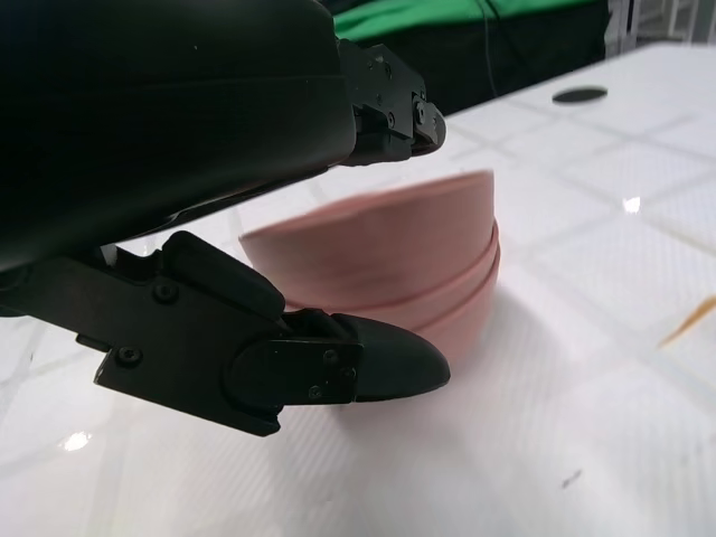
1. Locate the table with one point.
column 581, row 446
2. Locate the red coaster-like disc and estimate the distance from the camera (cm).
can't see any red coaster-like disc
